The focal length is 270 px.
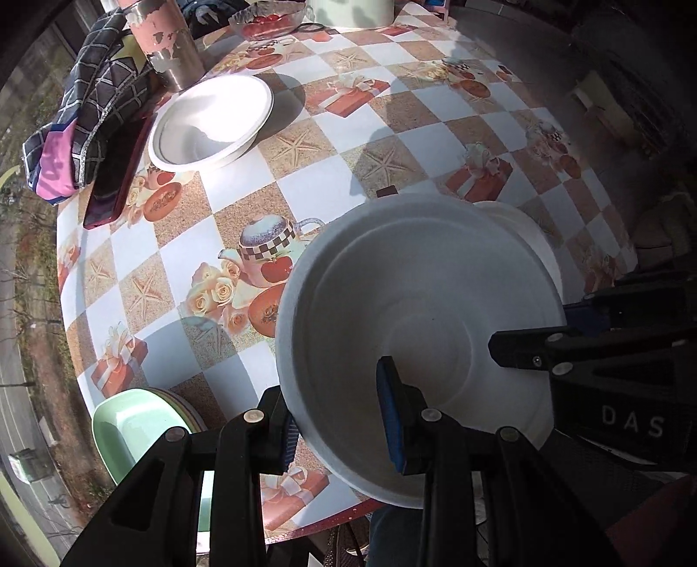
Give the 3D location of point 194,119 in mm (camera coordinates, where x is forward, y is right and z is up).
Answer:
(224, -171, 205)

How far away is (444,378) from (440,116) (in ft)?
0.90

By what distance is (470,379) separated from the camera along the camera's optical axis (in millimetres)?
129

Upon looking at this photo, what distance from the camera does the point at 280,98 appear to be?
0.753 feet

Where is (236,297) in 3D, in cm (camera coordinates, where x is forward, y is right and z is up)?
(20.1, -8.4, 0.0)

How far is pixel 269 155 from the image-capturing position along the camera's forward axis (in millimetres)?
219

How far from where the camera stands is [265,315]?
200mm

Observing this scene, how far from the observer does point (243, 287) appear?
7.97 inches

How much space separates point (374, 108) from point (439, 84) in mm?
115

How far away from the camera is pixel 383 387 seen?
0.335 feet

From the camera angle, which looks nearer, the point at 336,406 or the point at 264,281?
the point at 336,406

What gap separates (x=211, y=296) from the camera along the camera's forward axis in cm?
20.0

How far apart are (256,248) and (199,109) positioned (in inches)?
8.25

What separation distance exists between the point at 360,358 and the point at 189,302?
0.518 feet

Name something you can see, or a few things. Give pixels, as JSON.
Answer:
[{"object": "bench", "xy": [438, 8]}, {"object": "dark phone", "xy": [117, 174]}, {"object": "peeling pink tumbler", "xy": [165, 44]}]

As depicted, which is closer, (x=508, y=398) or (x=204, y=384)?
(x=508, y=398)

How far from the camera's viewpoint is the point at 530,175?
0.23 metres

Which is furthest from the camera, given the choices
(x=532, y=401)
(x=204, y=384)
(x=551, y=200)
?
(x=551, y=200)
